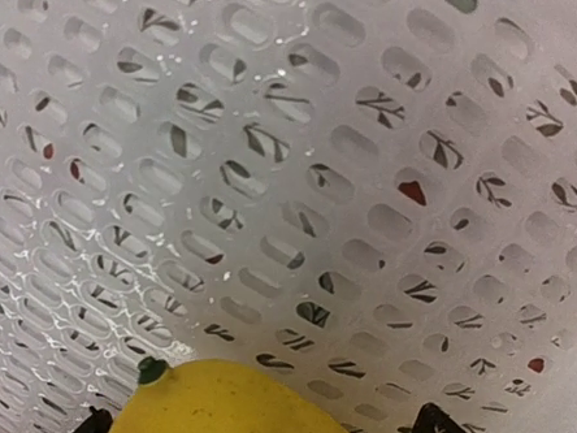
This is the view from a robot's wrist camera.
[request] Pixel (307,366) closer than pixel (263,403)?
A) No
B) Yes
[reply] A
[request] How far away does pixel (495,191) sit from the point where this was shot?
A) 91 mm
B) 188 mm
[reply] A
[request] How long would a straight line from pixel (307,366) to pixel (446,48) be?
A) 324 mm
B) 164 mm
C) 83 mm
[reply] C
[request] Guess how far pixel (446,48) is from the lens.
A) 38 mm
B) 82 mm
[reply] B
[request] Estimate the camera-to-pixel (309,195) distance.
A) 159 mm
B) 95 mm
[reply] B
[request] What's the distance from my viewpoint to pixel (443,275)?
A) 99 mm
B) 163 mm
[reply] A
